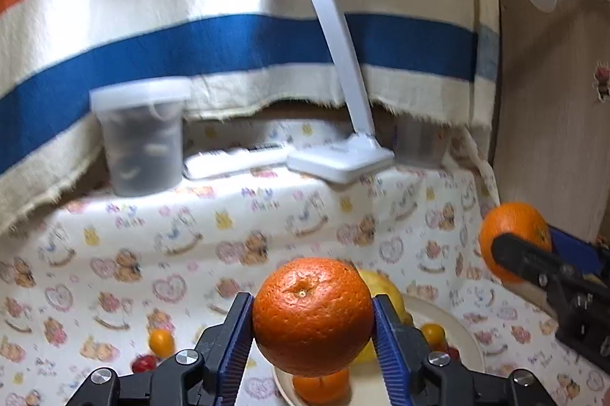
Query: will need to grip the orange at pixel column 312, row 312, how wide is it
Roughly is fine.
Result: 5cm.
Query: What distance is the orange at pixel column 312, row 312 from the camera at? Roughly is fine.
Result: 10cm.
